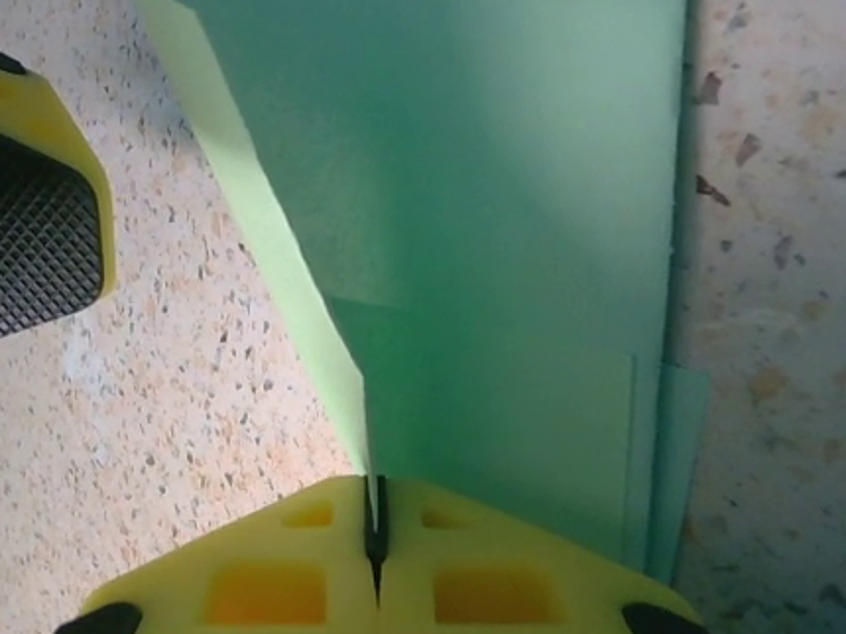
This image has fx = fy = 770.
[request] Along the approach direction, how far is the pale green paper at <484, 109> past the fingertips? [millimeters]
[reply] 27 mm
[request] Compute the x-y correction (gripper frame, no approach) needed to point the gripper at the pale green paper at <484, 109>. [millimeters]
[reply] 13 mm right, 43 mm up
